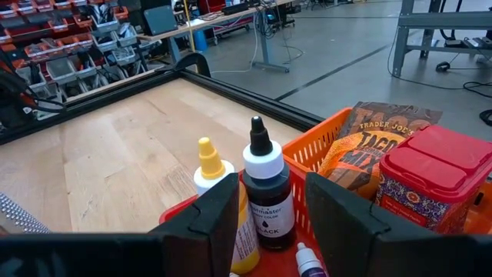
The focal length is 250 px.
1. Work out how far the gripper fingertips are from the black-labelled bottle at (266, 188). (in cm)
roughly 5.9 centimetres
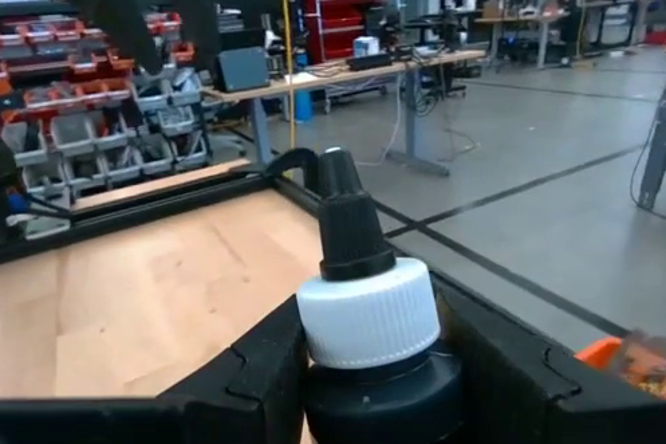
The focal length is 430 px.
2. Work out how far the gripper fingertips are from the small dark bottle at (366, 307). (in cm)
roughly 2.9 centimetres
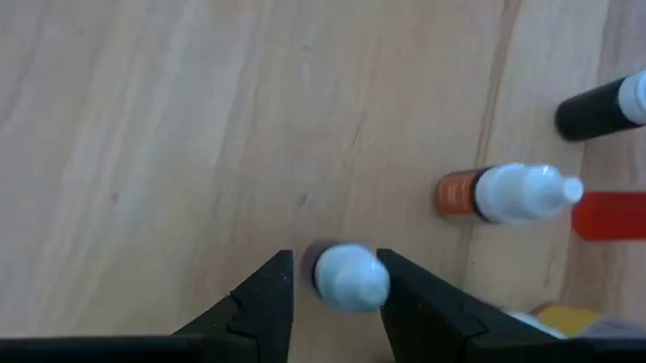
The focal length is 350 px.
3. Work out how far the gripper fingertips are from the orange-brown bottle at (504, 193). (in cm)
roughly 5.3 centimetres
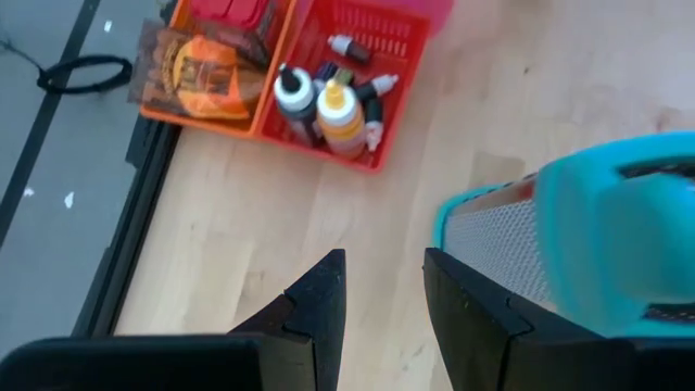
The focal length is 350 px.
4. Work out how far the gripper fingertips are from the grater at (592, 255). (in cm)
roughly 7.1 centimetres
